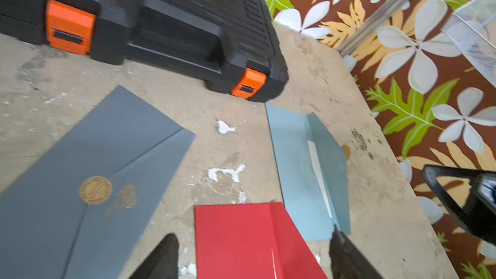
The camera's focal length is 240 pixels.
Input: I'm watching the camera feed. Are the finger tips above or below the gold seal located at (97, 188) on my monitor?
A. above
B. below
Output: B
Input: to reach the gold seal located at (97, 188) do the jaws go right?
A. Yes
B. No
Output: B
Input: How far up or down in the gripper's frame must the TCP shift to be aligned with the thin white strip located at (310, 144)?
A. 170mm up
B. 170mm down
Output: B
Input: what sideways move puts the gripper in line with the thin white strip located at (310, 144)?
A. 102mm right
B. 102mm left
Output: A
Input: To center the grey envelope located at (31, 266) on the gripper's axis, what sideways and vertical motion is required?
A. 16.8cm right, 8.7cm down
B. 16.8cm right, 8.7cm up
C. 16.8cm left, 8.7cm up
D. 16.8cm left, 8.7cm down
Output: D
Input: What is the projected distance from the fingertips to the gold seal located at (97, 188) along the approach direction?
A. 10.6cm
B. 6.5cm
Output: A
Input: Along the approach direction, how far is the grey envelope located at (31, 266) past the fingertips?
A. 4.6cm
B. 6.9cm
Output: A
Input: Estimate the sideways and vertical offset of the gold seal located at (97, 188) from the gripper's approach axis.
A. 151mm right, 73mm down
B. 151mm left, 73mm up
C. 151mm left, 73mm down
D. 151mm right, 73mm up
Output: C
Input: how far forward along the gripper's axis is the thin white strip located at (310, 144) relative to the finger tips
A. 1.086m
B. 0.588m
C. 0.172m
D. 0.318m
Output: D
